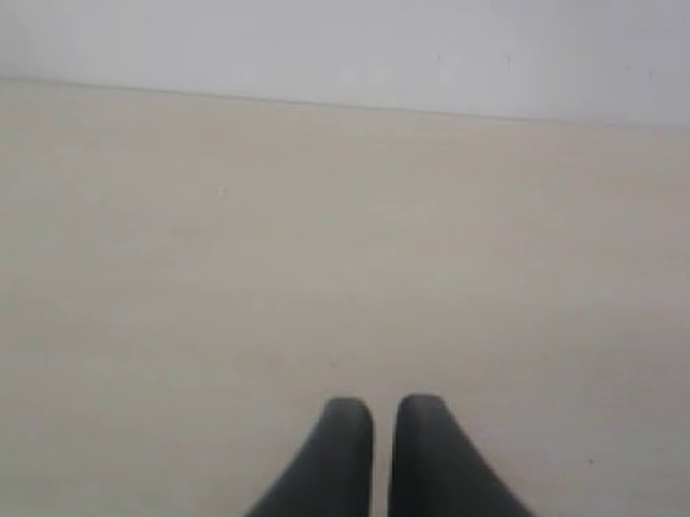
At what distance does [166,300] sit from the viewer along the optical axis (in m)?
0.46

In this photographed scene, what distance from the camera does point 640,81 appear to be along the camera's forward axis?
2.181ft

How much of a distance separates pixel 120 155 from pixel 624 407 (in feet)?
1.18

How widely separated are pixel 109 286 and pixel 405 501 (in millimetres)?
388

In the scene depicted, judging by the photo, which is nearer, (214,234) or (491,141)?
(214,234)

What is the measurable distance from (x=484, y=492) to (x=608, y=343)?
0.38 meters

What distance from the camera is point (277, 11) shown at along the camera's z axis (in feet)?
2.09

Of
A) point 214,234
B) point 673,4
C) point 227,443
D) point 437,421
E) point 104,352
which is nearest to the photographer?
point 437,421

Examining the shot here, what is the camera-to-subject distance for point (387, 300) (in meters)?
0.47

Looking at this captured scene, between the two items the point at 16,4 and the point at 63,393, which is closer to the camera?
the point at 63,393

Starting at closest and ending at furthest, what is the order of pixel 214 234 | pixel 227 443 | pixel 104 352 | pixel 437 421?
pixel 437 421
pixel 227 443
pixel 104 352
pixel 214 234

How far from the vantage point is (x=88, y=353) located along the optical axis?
41.8cm

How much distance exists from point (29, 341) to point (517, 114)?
413 mm

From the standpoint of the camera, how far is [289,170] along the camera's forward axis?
0.59 metres

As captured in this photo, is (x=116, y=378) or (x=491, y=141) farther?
(x=491, y=141)

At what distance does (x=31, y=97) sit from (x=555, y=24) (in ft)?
1.26

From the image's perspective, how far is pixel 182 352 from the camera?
423 mm

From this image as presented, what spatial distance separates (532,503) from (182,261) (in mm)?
233

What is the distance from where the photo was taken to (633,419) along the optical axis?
0.40m

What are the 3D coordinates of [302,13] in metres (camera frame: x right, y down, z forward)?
(-0.031, -0.177, 0.637)

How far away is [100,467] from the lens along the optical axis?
0.36 meters

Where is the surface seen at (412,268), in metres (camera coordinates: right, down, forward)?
(0.038, 0.006, 0.495)

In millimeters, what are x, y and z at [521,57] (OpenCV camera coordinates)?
(133, -151, 656)
